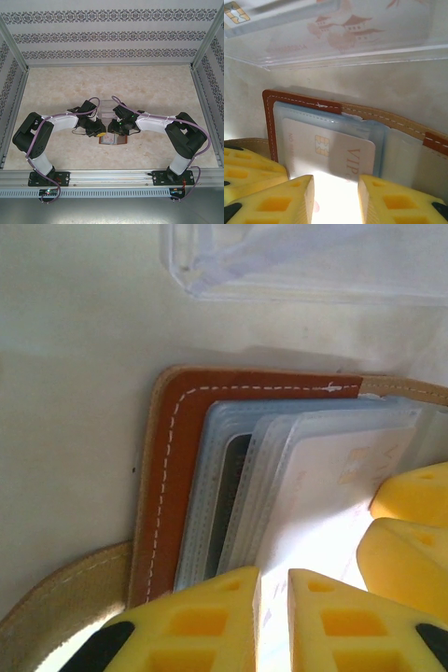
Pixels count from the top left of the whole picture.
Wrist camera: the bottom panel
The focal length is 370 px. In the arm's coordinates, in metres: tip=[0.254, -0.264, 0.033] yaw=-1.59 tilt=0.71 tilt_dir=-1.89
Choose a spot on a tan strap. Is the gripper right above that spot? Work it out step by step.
Tan strap: pixel (63, 597)
Going straight down, the gripper lands at: (262, 571)
Gap right in the picture ≈ -0.042 m
Gap up in the picture ≈ 0.012 m, after correcting for the viewing angle (in raw pixels, the point is below the landing spot)
Picture right, in the arm's axes = (cos(yaw), sin(yaw)) = (cos(-1.59), sin(-1.59)) = (-0.019, -1.000)
Picture up, in the arm's axes = (-sin(yaw), cos(yaw)) = (1.000, -0.019)
Move = gap right × picture right + gap up × picture up = -0.042 × (-0.019, -1.000) + 0.012 × (1.000, -0.019) = (0.013, 0.042) m
Target = tip + move = (0.254, -0.264) + (0.013, 0.042) = (0.267, -0.222) m
Distance to move = √(0.013² + 0.042²) = 0.044 m
Lined up (within 0.02 m)? 0.044 ≥ 0.02, so no
